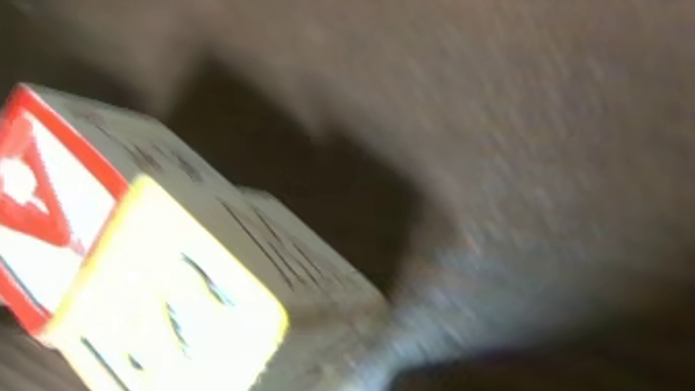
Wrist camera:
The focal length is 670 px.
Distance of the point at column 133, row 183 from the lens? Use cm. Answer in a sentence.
The z-distance from the camera to the point at column 133, row 183 is 8.8 cm.
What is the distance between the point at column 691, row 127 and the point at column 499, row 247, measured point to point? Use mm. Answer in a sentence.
Measured in 3D, the distance from the point at column 691, row 127 to the point at column 499, row 247 is 30 mm.
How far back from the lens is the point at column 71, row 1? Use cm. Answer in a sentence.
The range from the camera to the point at column 71, row 1 is 14.4 cm.
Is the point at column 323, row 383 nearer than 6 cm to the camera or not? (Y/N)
N
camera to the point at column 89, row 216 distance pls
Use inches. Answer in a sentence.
From where the picture was taken, the point at column 89, row 216 is about 3.5 in away.
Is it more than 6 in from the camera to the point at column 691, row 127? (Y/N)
N
